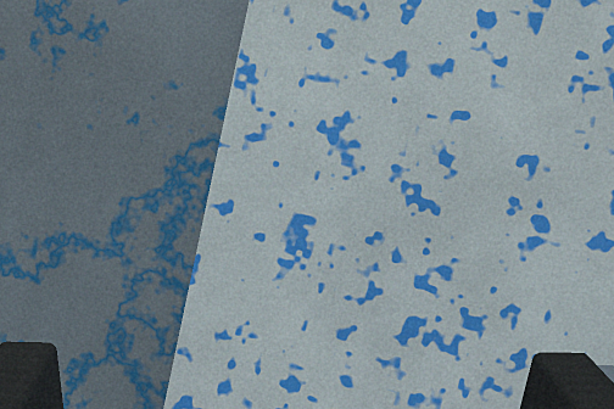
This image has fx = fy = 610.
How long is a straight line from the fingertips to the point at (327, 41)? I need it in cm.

9.6

